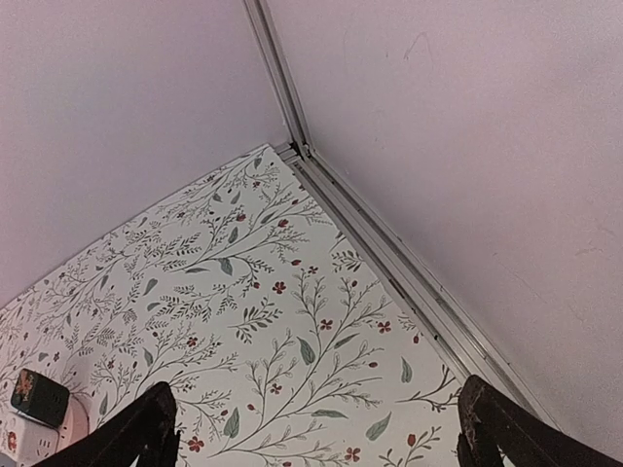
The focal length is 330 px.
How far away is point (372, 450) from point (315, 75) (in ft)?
1.47

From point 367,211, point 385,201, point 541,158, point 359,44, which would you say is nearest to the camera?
point 541,158

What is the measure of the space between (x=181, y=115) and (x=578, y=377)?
631 mm

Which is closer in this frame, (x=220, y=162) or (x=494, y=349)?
(x=494, y=349)

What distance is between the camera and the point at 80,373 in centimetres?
37.3

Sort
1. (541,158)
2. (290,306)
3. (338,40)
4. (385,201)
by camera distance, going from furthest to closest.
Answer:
(385,201)
(290,306)
(338,40)
(541,158)

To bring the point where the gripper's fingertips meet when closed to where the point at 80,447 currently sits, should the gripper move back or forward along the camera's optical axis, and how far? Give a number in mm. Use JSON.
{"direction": "back", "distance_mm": 41}

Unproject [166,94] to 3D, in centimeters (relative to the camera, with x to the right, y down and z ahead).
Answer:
(-24.1, -22.7, 48.2)

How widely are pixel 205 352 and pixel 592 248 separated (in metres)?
0.38

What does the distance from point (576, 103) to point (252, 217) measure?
43.2 centimetres

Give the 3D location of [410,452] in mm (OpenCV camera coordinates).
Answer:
(86, 195, 240)

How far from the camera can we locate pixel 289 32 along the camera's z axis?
1.364ft

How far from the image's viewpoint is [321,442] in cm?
26.5

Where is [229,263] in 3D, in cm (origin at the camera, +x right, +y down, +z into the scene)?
(-11.4, 4.2, 44.1)

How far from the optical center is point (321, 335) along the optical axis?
1.116 ft

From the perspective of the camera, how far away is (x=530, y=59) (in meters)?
0.13

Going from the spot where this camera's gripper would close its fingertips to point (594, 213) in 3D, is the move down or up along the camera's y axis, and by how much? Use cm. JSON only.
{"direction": "up", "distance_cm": 6.3}

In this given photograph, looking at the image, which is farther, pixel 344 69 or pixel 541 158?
pixel 344 69

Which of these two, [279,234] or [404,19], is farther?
[279,234]

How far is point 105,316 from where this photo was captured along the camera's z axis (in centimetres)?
43.2

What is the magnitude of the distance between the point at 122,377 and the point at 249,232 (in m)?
0.27

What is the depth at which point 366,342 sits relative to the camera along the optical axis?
322mm

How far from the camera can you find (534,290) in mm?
217

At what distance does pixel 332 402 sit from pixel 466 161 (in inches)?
9.65

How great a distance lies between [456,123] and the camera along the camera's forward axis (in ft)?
0.73

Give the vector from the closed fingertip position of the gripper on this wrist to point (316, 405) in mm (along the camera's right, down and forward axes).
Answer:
(3, 114, 198)

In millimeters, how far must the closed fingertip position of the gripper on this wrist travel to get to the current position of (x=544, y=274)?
200
